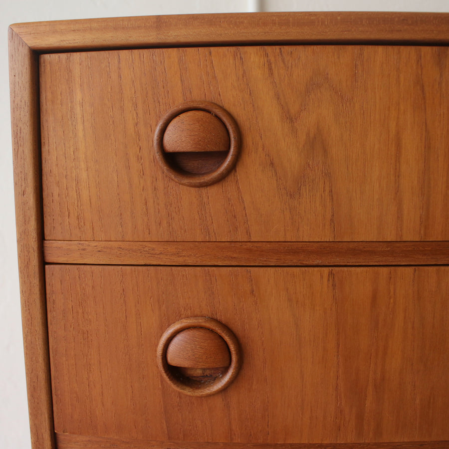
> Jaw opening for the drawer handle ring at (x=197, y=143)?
approximately 2.4 inches
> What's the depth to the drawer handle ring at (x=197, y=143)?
approximately 14.0 inches
